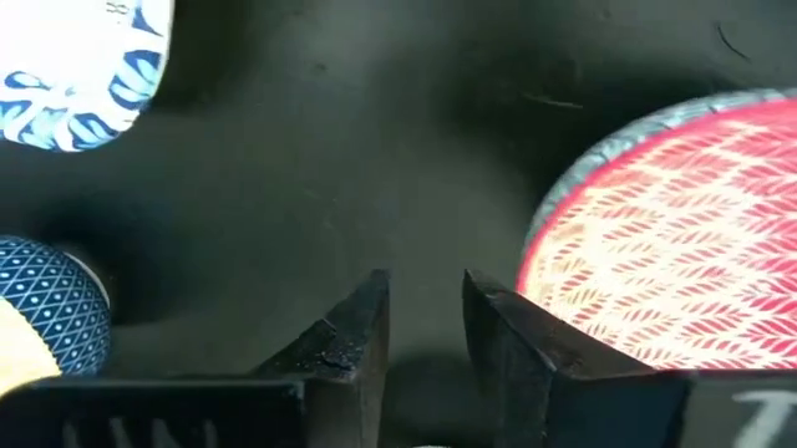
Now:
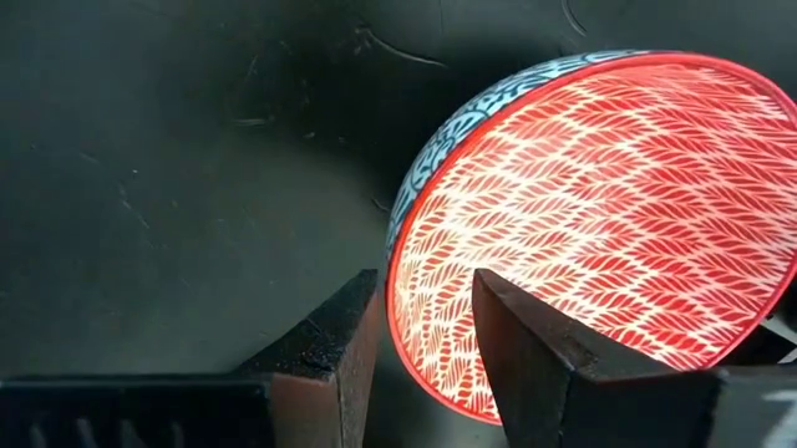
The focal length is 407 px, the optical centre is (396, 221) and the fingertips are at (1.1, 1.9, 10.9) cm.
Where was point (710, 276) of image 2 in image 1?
out of view
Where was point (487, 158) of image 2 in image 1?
[630, 189]
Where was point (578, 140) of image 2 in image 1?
[739, 171]
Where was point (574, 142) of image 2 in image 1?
[734, 173]
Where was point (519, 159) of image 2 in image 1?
[666, 191]
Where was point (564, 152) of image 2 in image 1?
[722, 183]
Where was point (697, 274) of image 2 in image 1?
out of view
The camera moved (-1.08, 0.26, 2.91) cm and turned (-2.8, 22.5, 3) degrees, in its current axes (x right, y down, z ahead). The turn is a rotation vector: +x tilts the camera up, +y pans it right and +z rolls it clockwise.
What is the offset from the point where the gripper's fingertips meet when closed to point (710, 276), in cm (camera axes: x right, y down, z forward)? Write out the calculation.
Match in image 1: out of view, so can't triangulate
Depth ~ 13.7 cm
Right of the camera = (x - centre x) * depth / focal length = (710 - 396) * 13.7 / 407 = 10.6 cm
Down from the camera = (y - centre y) * depth / focal length = (276 - 221) * 13.7 / 407 = 1.9 cm
From the fingertips = (right, down, depth) - fingertips = (10.6, 1.9, 13.7) - (1.1, 1.9, 10.9) = (9.5, 0.0, 2.8) cm
Would the fingertips close on that exact spot? no
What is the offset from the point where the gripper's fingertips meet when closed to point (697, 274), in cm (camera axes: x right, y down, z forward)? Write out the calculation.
Match in image 1: out of view, so can't triangulate
Depth ~ 13.8 cm
Right of the camera ~ 10.4 cm
Down from the camera ~ 1.8 cm
From the fingertips = (right, down, depth) - fingertips = (10.4, 1.8, 13.8) - (1.1, 1.9, 10.9) = (9.3, -0.1, 2.9) cm
Would the fingertips close on that exact spot? no
